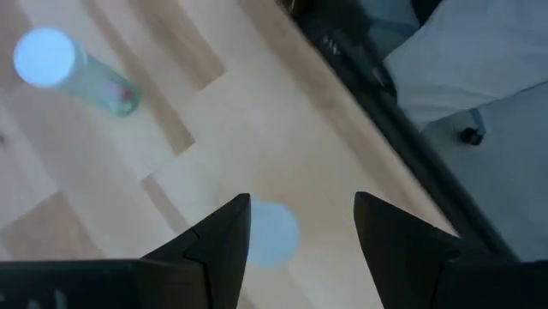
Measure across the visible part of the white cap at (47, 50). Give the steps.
Physical size ≈ 2.6 cm
Opposite edges: (34, 85), (56, 29)
Size in the image = √((56 - 34)² + (85 - 29)²) = 60 px
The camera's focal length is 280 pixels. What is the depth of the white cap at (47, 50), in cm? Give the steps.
Depth = focal length · physical size / size in the image = 280 · 2.6 / 60 = 12.1 cm
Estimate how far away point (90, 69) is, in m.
0.127
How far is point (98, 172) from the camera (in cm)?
17.5
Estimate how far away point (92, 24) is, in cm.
18.3
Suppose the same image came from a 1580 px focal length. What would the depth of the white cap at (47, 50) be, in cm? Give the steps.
Depth = focal length · physical size / size in the image = 1580 · 2.6 / 60 = 68.5 cm
